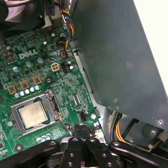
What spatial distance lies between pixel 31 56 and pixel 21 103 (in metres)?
0.070

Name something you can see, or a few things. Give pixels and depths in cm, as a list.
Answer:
- green motherboard (1, 87): 18.8 cm
- cpu (33, 115): 19.2 cm

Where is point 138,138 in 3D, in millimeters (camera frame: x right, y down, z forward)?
(96, 95, 248)

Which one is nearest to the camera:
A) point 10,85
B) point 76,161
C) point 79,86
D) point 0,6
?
point 76,161

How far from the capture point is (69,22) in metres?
0.134

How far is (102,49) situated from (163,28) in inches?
2.40

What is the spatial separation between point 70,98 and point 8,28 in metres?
0.121

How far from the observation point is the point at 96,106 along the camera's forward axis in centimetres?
23.0

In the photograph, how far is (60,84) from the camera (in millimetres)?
207

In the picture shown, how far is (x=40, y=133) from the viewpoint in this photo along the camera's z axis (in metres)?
0.200

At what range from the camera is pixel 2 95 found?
0.188m

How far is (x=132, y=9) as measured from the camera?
80 mm

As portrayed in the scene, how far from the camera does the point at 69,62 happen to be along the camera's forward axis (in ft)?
0.653

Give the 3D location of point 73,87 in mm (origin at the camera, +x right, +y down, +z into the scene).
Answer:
(-16, 5, 212)

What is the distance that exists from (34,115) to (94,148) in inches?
4.87

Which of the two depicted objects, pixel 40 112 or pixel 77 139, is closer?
pixel 77 139

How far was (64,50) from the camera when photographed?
0.677ft

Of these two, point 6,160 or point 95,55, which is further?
point 95,55
